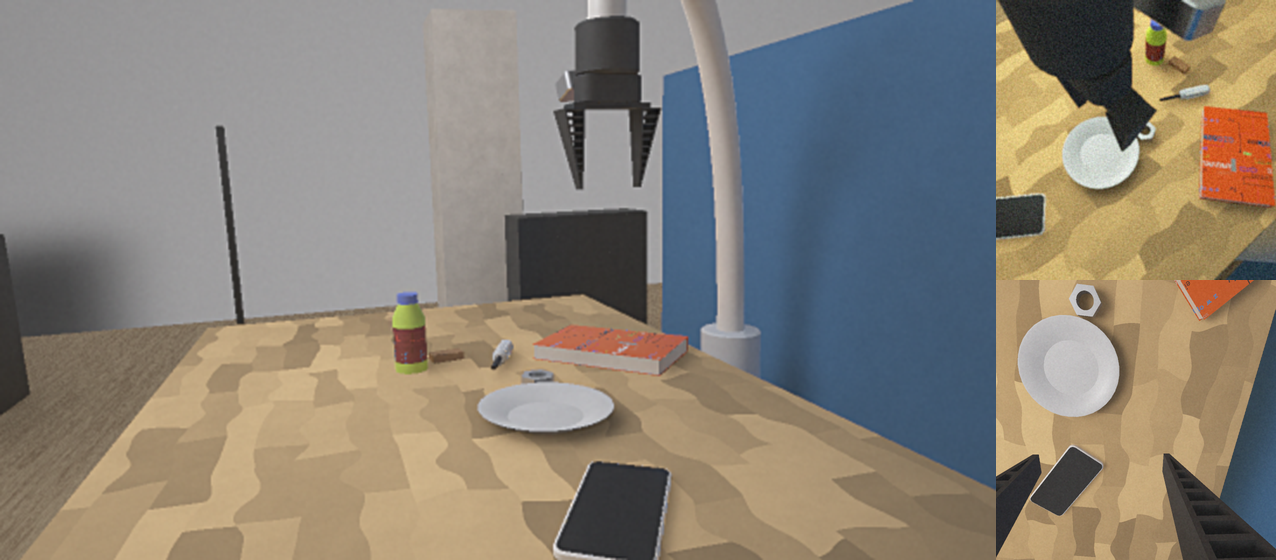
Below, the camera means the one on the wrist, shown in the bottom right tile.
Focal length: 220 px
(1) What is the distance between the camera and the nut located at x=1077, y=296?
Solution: Around 303 mm.
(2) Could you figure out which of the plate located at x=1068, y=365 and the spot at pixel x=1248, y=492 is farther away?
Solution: Farther: the spot at pixel x=1248, y=492
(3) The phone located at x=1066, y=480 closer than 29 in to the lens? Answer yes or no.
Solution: Yes.
